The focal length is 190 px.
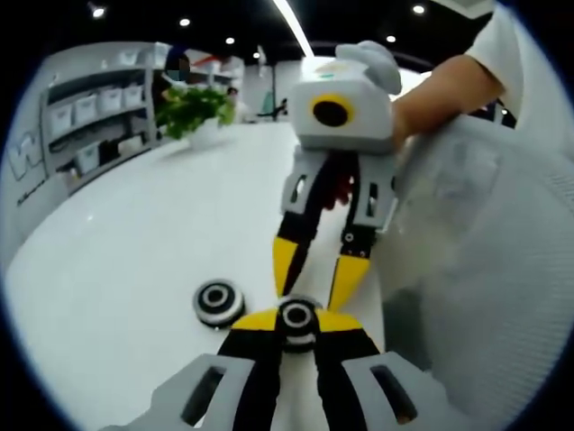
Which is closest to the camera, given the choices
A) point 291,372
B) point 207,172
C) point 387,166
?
point 291,372

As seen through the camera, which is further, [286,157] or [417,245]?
[286,157]

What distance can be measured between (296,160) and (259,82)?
16.933 feet

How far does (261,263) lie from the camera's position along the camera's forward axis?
0.191m

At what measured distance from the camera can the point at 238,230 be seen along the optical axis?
24.0 cm

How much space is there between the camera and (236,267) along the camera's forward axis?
186 millimetres

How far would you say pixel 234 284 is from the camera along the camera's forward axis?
5.74 inches

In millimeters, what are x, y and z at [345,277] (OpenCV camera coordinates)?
(39, 41, 120)

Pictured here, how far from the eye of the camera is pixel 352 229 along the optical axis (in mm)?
127

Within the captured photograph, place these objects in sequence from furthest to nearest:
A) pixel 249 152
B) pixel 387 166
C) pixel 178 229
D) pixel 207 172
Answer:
pixel 249 152 → pixel 207 172 → pixel 178 229 → pixel 387 166

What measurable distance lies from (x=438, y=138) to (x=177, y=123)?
826mm

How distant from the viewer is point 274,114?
73.94 inches

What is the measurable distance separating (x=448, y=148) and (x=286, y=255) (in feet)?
0.754

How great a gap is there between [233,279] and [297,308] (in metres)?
0.076

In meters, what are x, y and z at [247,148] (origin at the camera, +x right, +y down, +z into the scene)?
(-0.145, -0.245, 0.662)

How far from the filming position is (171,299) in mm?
146

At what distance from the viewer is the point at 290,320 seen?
0.117 m

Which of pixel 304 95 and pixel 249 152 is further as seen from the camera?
pixel 249 152

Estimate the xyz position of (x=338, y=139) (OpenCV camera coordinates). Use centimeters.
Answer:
(3.7, -5.6, 13.0)

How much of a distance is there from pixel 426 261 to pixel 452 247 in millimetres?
36

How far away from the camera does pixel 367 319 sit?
0.131 metres

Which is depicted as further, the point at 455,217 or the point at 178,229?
the point at 178,229

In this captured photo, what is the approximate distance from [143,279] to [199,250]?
80 mm
